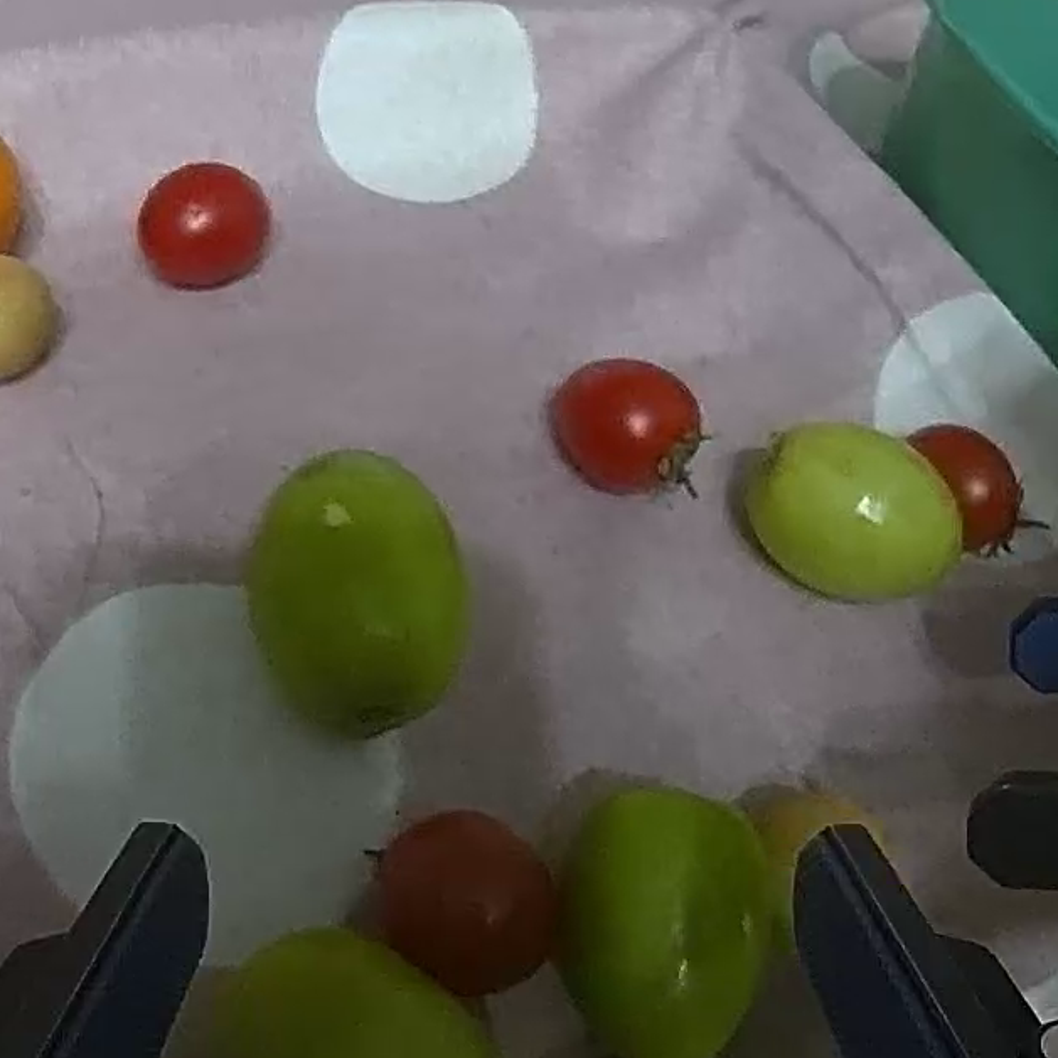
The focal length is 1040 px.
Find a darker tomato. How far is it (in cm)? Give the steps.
Position in the image: (467, 900)
Opposite edges: (389, 840), (547, 963)
Size in the image = √((547 − 389)² + (963 − 840)²) = 200 px
Real size ≈ 3.0 cm
Distance from the camera = focal length × real size ÷ size in the image = 1040 × 3.0 ÷ 200 = 15.6 cm
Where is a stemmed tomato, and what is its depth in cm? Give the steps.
Position in the image: (627, 422)
Opposite edges: (548, 427), (703, 427)
Size in the image = 703 − 548 = 155 px
Real size ≈ 3.2 cm
Distance from the camera = focal length × real size ÷ size in the image = 1040 × 3.2 ÷ 155 = 21.5 cm
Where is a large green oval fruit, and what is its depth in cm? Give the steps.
Position in the image: (358, 590)
Opposite edges: (317, 457), (396, 729)
Size in the image = √((396 − 317)² + (729 − 457)²) = 283 px
Real size ≈ 4.7 cm
Distance from the camera = focal length × real size ÷ size in the image = 1040 × 4.7 ÷ 283 = 17.3 cm
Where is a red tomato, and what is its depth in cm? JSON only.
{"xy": [203, 224], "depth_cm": 21.5}
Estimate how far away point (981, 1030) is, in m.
0.069
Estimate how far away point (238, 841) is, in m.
0.162
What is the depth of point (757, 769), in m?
0.191
